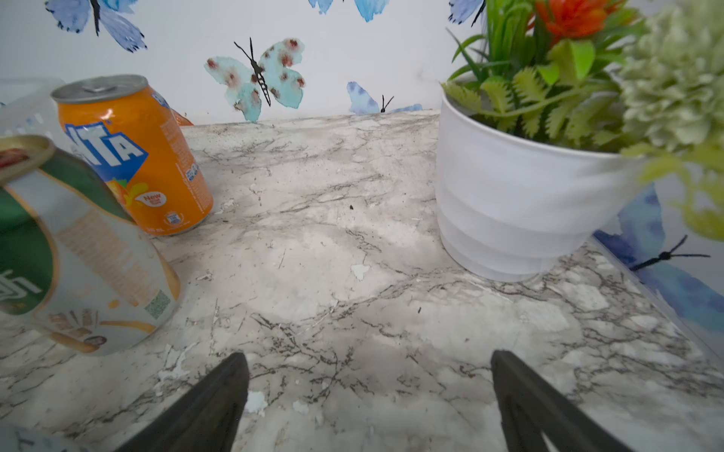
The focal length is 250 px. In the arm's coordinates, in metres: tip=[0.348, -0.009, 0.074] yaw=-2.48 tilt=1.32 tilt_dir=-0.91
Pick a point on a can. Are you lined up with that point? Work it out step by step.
Can: at (89, 283)
Spot straight below the gripper: (364, 422)
Gap right in the picture ≈ -0.142 m
Gap up in the picture ≈ 0.041 m
Picture right, in the arm's axes = (cos(yaw), sin(yaw)) = (cos(-2.48), sin(-2.48)) = (-0.789, -0.614)
Picture up, in the arm's axes = (-sin(yaw), cos(yaw)) = (0.614, -0.789)
Move = gap right * picture right + gap up * picture up = -0.142 * (-0.789, -0.614) + 0.041 * (0.614, -0.789) = (0.137, 0.055) m
Target = tip + move = (0.348, -0.009) + (0.137, 0.055) = (0.485, 0.046) m
Length of the move = sqrt(0.137^2 + 0.055^2) = 0.148 m
Lined up (within 0.02 m)? 0.148 >= 0.02, so no
